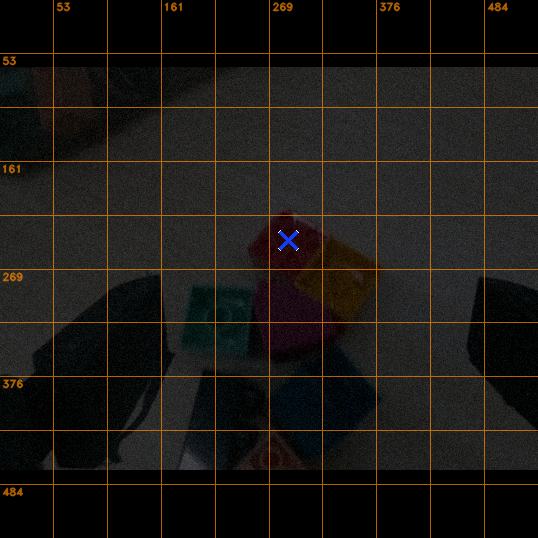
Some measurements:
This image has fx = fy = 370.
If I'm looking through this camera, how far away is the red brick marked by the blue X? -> Around 0.187 m.
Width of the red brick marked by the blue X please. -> Around 0.029 m.
